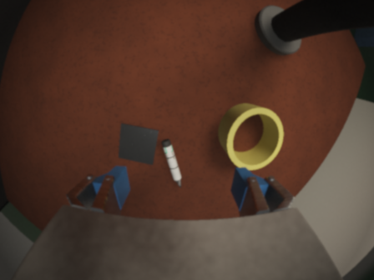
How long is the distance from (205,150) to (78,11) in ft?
1.12

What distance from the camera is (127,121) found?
8.86 inches

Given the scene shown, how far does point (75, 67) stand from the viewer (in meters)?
0.19

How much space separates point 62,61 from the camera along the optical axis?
178 millimetres

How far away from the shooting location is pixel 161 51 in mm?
193

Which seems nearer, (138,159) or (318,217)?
(138,159)

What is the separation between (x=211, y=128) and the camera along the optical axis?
0.24m

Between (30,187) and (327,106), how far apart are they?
811 millimetres

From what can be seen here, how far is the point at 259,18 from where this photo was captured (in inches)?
6.46

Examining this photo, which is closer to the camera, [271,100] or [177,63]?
[177,63]

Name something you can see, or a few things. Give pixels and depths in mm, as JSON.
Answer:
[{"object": "tile", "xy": [138, 143], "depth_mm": 235}, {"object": "marker", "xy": [172, 161], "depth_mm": 237}]

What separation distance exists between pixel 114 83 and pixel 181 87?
10.3cm

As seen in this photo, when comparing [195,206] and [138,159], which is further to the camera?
[195,206]

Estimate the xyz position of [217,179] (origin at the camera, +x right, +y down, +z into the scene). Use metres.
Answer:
(0.057, 0.072, 0.270)

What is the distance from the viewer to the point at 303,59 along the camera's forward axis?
0.20m

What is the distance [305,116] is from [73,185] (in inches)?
20.03

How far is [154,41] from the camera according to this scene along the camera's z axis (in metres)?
0.19

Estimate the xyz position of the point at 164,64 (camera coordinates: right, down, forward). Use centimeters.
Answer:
(-3.1, -11.0, 20.0)
